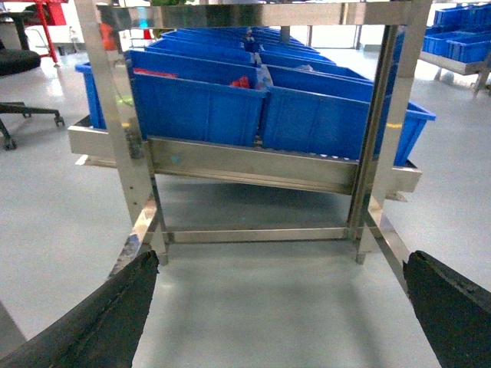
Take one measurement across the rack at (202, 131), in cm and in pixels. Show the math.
Real size ≈ 81.8 cm
Edges: (78, 124), (397, 144)
Size in the image = √((397 − 78)² + (144 − 124)²) = 320 px
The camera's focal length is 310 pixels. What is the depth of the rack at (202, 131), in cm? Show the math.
Depth = focal length × real size / size in the image = 310 × 81.8 / 320 = 79.2 cm
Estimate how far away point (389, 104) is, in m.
0.653
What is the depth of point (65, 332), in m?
0.067
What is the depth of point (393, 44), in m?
0.632
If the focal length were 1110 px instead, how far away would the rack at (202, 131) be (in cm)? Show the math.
Depth = focal length × real size / size in the image = 1110 × 81.8 / 320 = 283.7 cm
